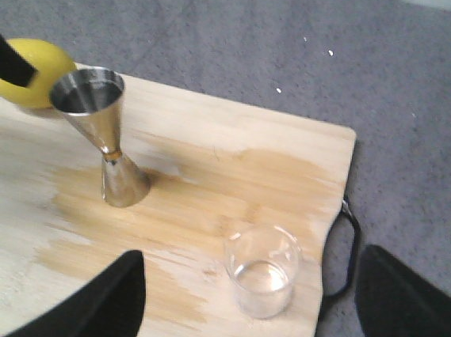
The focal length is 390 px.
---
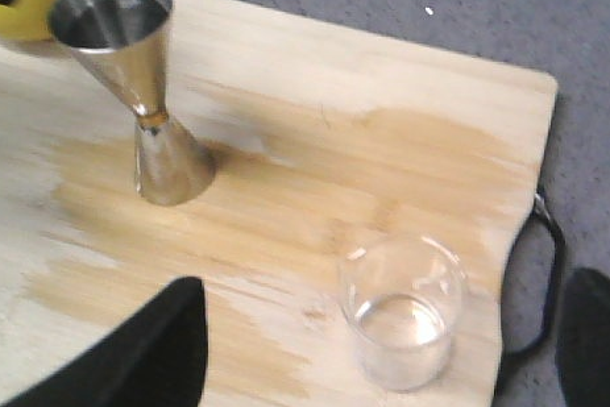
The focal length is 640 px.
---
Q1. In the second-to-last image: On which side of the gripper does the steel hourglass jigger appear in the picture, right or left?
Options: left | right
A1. left

